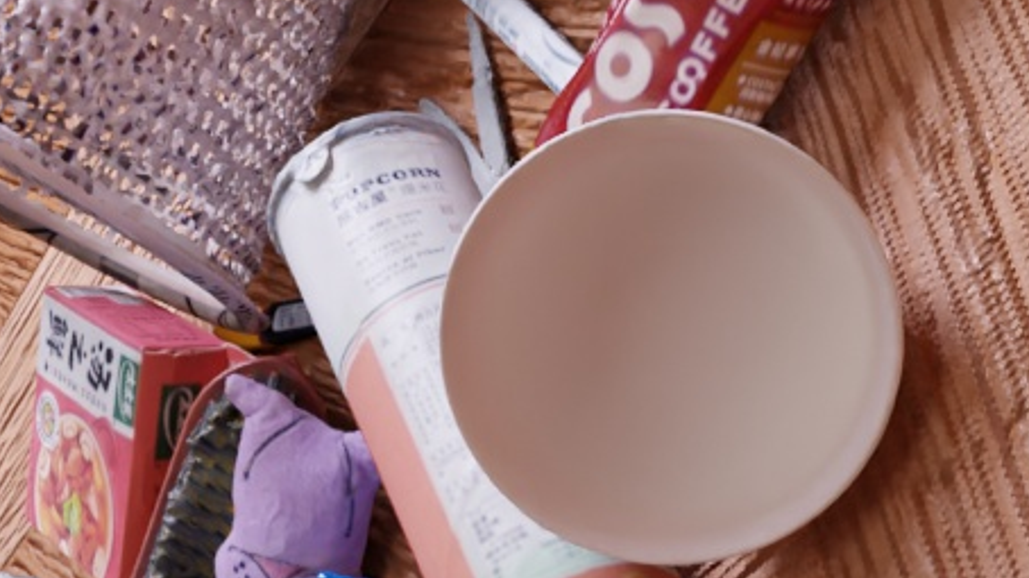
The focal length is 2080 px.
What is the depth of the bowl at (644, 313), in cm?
55.7
